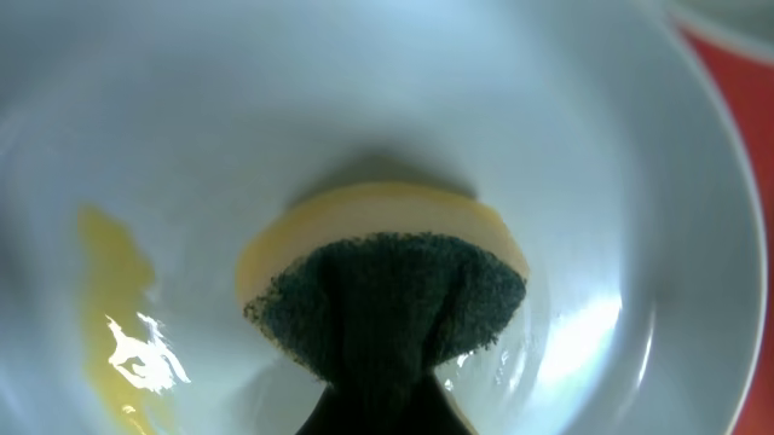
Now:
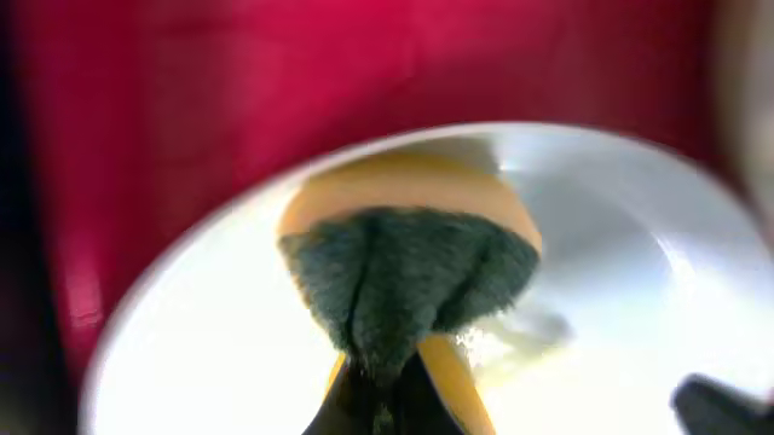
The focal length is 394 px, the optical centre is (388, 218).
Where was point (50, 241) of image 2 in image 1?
out of view
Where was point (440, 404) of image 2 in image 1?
on the gripper
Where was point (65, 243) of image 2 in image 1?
out of view
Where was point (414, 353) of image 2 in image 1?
on the gripper
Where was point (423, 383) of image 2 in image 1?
on the gripper
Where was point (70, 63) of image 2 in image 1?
out of view
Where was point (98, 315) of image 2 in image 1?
out of view
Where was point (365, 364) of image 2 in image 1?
on the gripper
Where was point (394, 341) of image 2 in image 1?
on the gripper
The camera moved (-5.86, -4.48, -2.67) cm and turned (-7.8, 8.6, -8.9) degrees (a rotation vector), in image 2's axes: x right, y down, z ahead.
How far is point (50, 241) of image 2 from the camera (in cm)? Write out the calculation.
In image 1: out of view, so can't triangulate
Estimated depth ≈ 9.7 cm
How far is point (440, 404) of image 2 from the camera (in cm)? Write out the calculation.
In image 1: it moves with the camera, so can't triangulate
Estimated depth ≈ 6.4 cm
